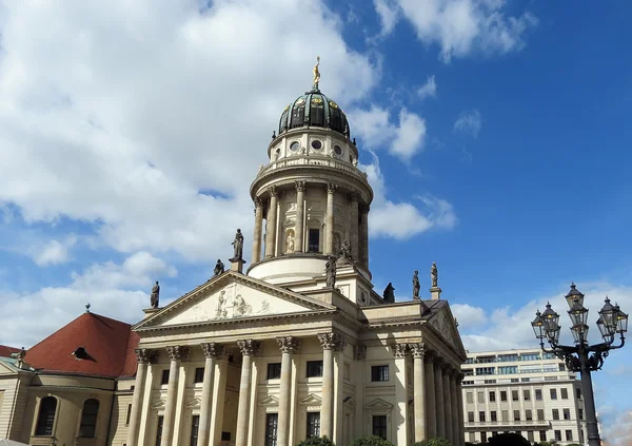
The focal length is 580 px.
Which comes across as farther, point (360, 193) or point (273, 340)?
point (360, 193)

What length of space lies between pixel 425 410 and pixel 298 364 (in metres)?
9.53

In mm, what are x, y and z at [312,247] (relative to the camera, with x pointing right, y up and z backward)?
(-357, -2344, -55719)

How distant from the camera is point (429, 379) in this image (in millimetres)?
45125

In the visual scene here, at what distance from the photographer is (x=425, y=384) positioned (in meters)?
42.5

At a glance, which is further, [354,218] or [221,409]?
[354,218]

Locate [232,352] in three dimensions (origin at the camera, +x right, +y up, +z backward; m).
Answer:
(-6.77, -10.48, -46.56)

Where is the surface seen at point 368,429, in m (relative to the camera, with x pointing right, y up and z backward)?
(3.80, -15.05, -41.97)

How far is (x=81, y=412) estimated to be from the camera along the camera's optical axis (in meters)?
51.1

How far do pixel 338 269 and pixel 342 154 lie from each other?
16.7m

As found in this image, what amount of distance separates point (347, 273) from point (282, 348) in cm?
968

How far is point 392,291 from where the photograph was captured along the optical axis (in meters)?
57.8

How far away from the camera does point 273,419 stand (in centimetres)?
4181

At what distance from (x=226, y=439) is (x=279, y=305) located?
11.5 m

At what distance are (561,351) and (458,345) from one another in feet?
129

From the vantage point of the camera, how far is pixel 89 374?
5219 centimetres

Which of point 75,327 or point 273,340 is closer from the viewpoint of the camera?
point 273,340

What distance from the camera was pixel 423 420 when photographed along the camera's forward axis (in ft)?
132

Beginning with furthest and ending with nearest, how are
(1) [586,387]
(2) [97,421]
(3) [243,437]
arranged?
1. (2) [97,421]
2. (3) [243,437]
3. (1) [586,387]

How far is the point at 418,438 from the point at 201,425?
15514 millimetres

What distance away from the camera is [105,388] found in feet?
173

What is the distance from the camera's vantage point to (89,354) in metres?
54.4

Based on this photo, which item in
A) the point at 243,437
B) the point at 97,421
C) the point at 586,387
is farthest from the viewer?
the point at 97,421
